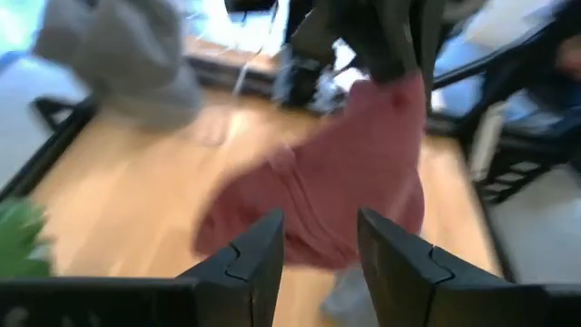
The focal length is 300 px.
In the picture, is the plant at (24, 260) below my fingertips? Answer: Yes.
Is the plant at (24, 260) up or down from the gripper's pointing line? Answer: Down.
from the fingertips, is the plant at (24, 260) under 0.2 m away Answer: No.
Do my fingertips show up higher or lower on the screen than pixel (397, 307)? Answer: Higher.
